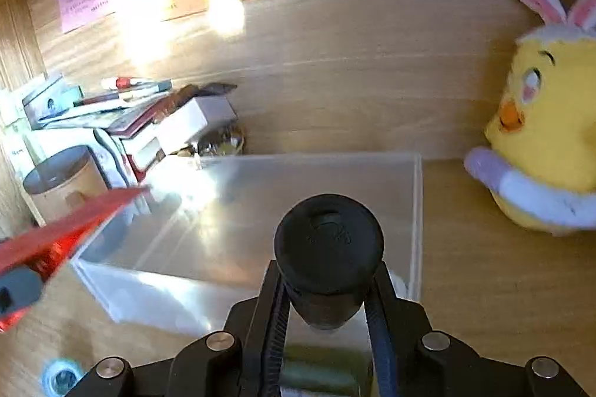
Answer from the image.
Q: Is the black cap's width under 2 inches?
A: Yes
Q: which one is more distant the greenish bottle or the black cap
A: The greenish bottle
